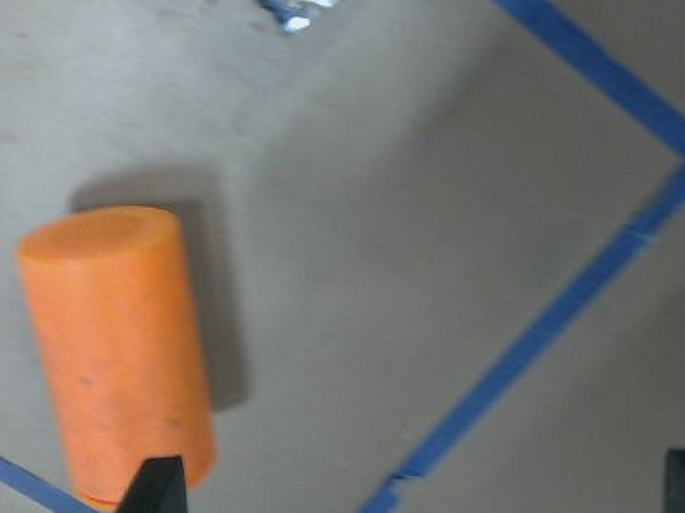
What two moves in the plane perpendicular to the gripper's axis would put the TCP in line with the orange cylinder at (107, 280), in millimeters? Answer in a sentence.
The gripper should go 82 millimetres left and 26 millimetres up.
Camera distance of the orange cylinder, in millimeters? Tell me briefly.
Close to 217 millimetres.
